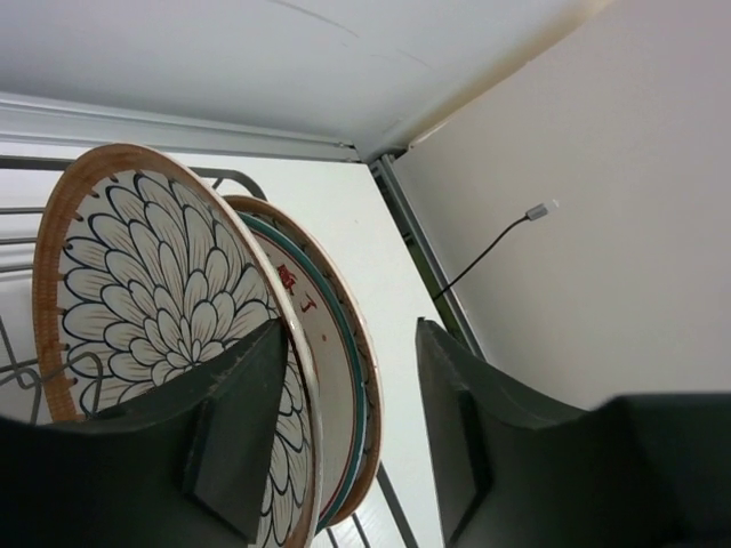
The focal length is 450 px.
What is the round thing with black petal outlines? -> a plate with a brown rim
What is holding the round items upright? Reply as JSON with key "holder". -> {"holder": "metal wire rack"}
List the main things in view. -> plates, wire rack, black gripper fingers, black cable, pale panels
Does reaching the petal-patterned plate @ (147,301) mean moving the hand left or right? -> left
